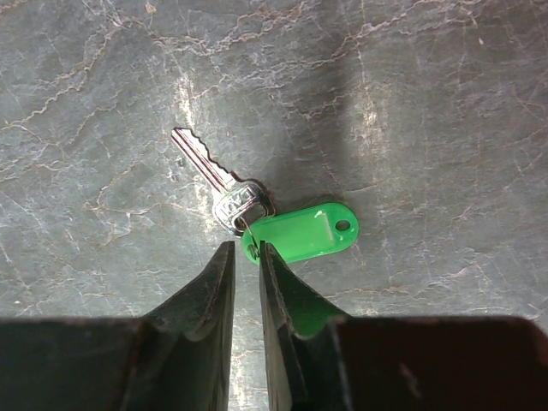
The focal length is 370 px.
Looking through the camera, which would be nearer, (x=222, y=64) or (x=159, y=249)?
(x=222, y=64)

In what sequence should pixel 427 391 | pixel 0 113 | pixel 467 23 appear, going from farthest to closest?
pixel 0 113 → pixel 467 23 → pixel 427 391

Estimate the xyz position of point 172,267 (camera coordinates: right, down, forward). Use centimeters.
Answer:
(-4.8, 2.9, 17.3)

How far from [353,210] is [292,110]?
0.047 meters

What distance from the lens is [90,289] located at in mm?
184

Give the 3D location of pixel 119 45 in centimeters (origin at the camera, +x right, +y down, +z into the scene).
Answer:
(-5.8, -5.9, 13.3)

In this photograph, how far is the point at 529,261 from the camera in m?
0.154

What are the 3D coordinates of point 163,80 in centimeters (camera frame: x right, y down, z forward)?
(-4.2, -4.7, 13.7)

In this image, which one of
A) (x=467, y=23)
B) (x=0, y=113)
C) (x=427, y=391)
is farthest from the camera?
(x=0, y=113)

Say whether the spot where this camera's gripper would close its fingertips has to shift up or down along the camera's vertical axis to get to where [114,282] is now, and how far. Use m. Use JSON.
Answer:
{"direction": "down", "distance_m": 0.021}

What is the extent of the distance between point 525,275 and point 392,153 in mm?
77

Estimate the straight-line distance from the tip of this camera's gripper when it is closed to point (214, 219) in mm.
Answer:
22

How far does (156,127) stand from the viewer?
0.145 m

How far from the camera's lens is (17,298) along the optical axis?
0.192 meters

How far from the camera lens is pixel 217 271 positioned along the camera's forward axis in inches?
4.26

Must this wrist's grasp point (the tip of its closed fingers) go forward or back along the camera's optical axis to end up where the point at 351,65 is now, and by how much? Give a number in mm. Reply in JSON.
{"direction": "back", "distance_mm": 20}

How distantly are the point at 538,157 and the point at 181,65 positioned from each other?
0.133 metres

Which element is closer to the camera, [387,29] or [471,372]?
[471,372]

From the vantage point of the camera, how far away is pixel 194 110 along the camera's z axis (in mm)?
141

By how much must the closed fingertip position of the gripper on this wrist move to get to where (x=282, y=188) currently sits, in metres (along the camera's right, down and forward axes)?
(0.015, -0.025, 0.002)

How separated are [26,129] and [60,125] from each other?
17 mm

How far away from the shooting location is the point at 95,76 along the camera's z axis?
0.455ft

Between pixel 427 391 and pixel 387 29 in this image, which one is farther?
pixel 387 29

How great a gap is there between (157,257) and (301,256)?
0.067 metres

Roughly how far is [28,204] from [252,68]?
0.402 feet

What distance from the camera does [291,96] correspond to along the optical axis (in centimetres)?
13.6

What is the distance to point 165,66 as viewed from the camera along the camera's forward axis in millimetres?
135
